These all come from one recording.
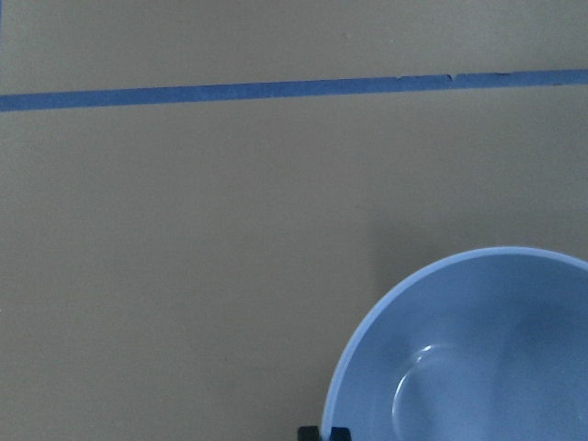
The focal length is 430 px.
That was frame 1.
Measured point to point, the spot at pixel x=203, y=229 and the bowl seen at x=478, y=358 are 153 mm apart.
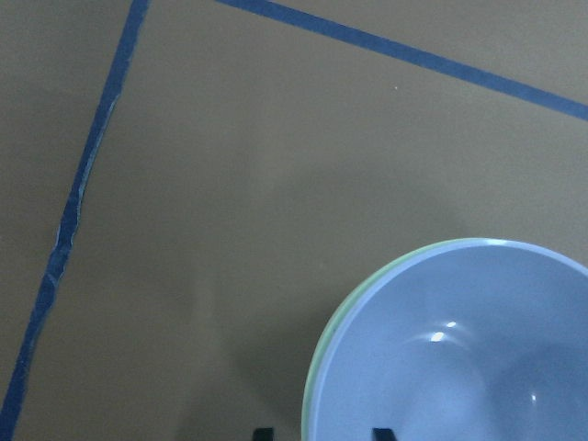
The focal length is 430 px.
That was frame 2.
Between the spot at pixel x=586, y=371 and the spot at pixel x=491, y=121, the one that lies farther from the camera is the spot at pixel x=491, y=121.
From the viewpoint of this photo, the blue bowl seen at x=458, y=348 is 227 mm away.
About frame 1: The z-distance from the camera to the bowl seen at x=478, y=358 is 207 mm.
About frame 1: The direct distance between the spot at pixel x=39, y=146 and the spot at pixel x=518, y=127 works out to 270 mm.
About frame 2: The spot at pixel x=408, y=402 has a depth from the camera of 222 mm.
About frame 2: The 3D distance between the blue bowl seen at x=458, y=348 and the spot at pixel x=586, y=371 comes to 58 mm.
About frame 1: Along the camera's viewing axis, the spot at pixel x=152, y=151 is 236 mm out.
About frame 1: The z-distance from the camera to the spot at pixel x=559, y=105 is 251 mm.
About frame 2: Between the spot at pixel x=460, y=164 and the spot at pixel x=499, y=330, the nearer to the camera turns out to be the spot at pixel x=499, y=330.
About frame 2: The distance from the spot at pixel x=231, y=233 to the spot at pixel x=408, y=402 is 130 mm.
